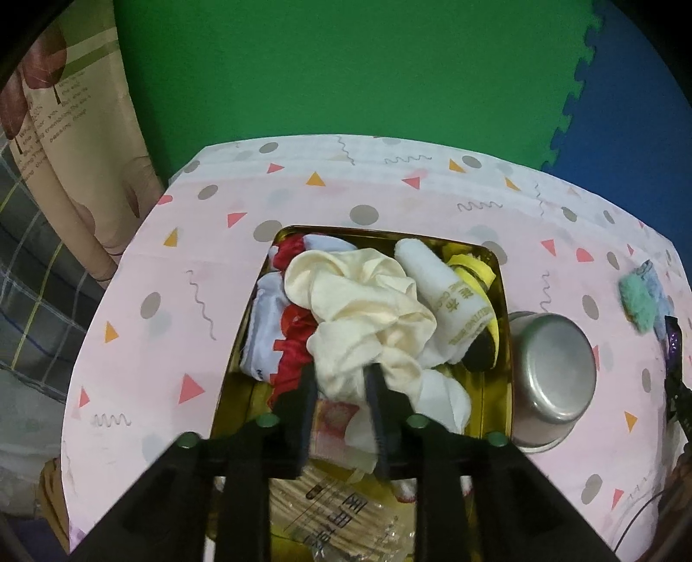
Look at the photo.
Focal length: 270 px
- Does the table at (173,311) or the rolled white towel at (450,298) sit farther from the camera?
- The table
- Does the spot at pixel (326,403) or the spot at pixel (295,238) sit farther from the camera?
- The spot at pixel (295,238)
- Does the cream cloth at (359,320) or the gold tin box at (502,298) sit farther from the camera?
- The gold tin box
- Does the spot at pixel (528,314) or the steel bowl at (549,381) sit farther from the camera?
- The spot at pixel (528,314)
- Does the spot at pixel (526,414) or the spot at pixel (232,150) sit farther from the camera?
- The spot at pixel (232,150)
